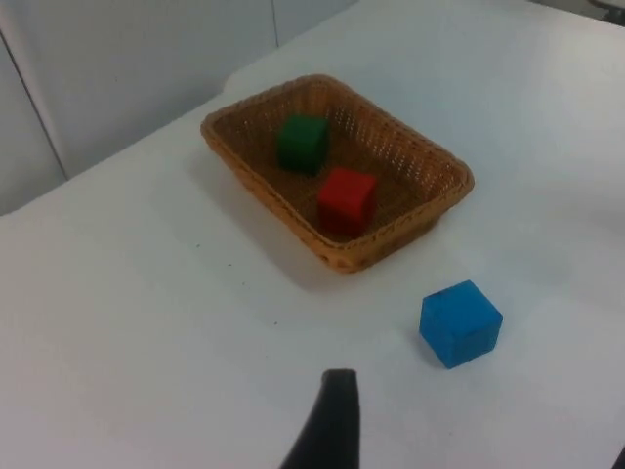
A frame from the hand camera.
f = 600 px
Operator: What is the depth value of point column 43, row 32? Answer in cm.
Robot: 68.3 cm.
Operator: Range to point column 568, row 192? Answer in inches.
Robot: 27.4 in.
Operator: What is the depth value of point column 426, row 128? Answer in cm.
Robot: 80.1 cm.
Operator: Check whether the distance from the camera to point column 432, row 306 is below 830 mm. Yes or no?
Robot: Yes.
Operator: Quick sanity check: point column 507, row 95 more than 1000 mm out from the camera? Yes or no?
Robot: No.
